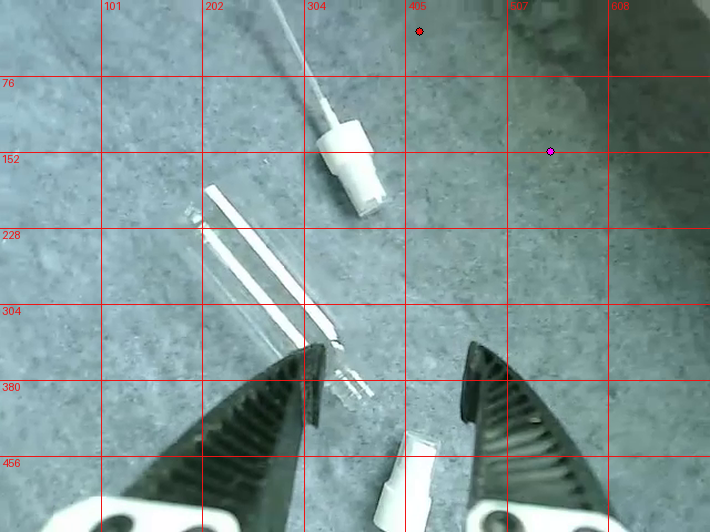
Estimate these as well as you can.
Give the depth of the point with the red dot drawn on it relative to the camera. 26.0 cm
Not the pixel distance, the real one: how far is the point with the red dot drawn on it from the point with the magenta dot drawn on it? 9.2 cm
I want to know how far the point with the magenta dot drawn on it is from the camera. 26.2 cm
